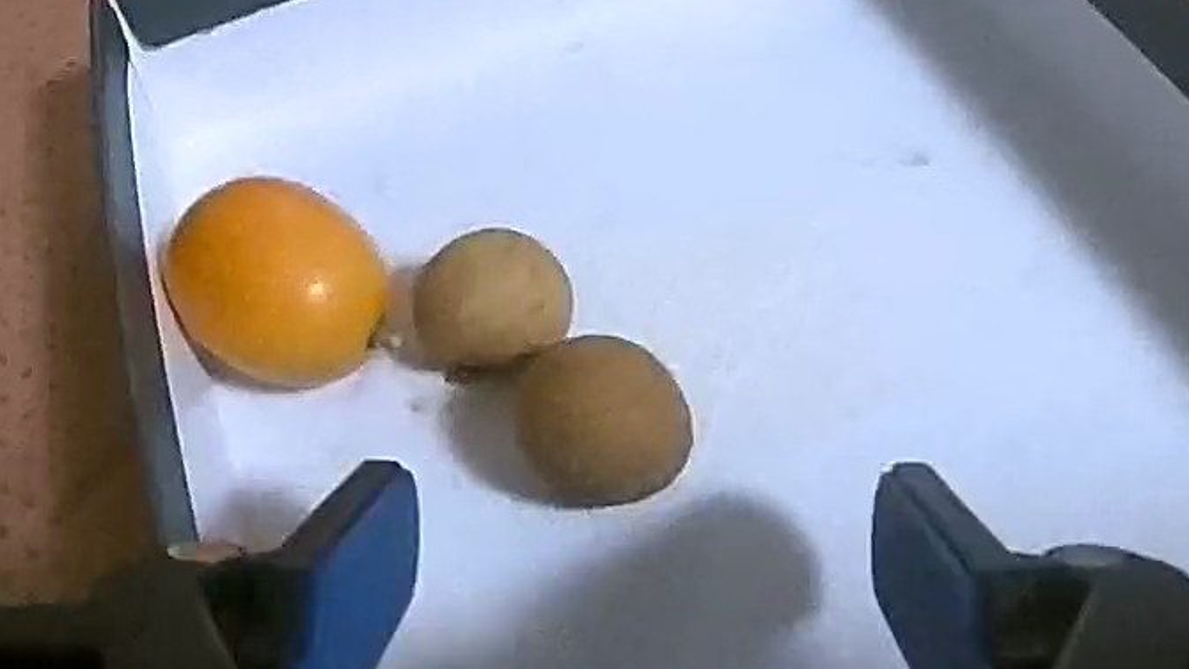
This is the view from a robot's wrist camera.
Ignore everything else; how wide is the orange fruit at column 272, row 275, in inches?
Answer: Width-wise, the orange fruit at column 272, row 275 comes in at 1.4 in.
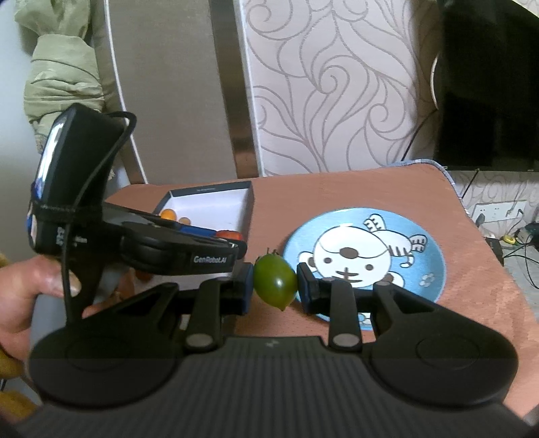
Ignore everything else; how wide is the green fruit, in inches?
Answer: Width-wise, the green fruit comes in at 1.2 in.
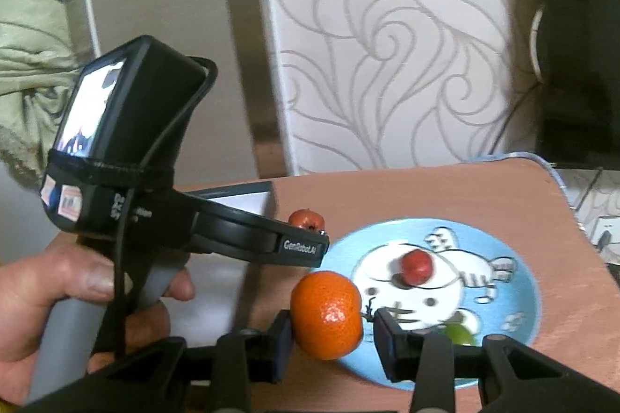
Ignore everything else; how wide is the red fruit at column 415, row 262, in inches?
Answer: Width-wise, the red fruit at column 415, row 262 comes in at 1.1 in.
